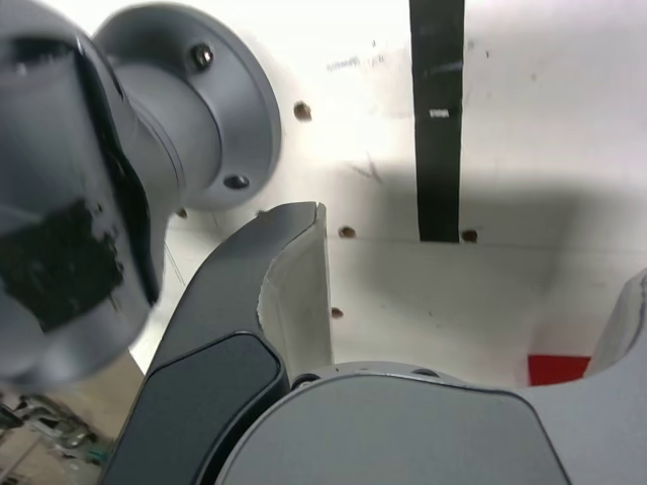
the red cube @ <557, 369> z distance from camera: 22.5 centimetres.
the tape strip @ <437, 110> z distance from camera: 16.9 centimetres.
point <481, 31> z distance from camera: 14.8 centimetres.
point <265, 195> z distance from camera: 22.3 centimetres.
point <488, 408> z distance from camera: 5.4 centimetres.
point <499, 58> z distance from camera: 15.1 centimetres.
